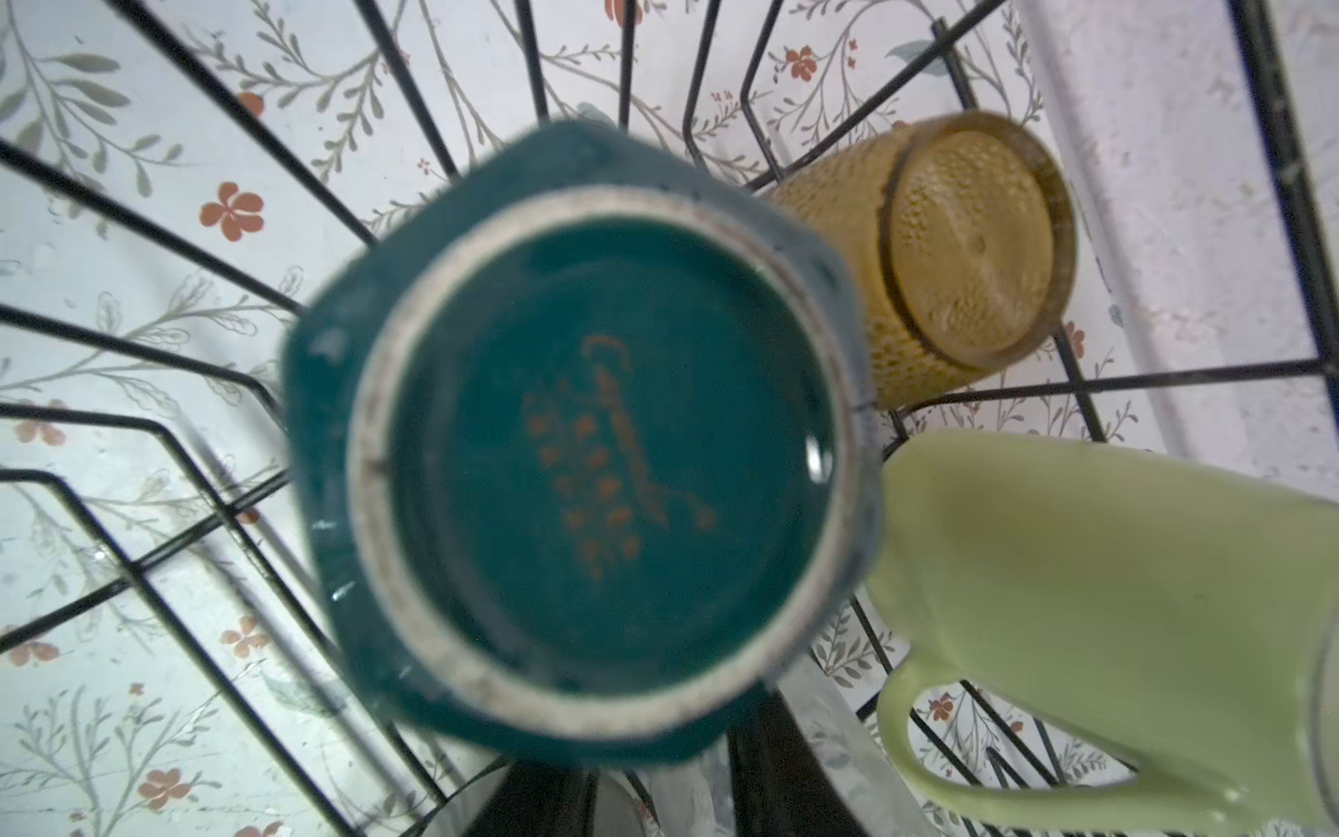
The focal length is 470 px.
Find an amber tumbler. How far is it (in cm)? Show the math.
Position in the image: (957, 252)
Opposite edges: (882, 133), (1012, 365)
Apparent span = sqrt((1012 - 882)^2 + (365 - 133)^2) = 266 px
Physical span: about 5.4 cm
Depth = focal length * physical span / apparent span = 470 * 5.4 / 266 = 9.5 cm
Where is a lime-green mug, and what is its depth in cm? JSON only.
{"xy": [1086, 580], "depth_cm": 11.4}
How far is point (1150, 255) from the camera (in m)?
0.257
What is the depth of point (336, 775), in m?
0.166
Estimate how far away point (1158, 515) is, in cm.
11.3
